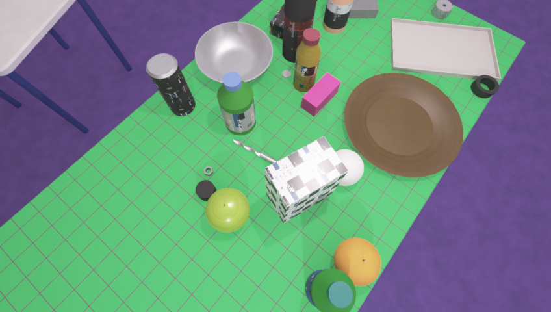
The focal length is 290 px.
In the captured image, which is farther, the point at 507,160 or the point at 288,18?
the point at 507,160

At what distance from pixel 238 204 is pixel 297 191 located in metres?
0.121

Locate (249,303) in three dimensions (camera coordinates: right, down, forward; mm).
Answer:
(-42, 243, 477)

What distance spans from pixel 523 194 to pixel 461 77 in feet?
3.173

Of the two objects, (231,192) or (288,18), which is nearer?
(231,192)

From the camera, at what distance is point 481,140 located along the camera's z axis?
4.466 ft

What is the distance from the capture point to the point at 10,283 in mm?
485

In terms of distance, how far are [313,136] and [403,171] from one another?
0.183m

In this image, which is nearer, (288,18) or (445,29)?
(288,18)

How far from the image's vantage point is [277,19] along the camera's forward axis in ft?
2.173

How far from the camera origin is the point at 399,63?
0.660 meters

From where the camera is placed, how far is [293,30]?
0.574 m

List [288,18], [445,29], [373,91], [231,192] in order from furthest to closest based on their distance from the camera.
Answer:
[445,29] → [373,91] → [288,18] → [231,192]

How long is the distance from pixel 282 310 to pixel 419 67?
0.580m

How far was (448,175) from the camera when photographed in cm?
129.3

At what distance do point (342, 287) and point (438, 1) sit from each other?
0.711 m

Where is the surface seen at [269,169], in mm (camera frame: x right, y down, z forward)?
(-8, 20, 410)

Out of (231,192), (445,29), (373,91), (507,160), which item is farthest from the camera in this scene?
(507,160)

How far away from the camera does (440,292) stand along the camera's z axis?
1.116 m

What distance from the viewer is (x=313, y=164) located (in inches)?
16.30

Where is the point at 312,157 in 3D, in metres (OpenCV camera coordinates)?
(0.054, 0.002, 0.418)

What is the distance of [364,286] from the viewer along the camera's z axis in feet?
1.603

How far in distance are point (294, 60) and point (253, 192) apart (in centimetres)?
31.4
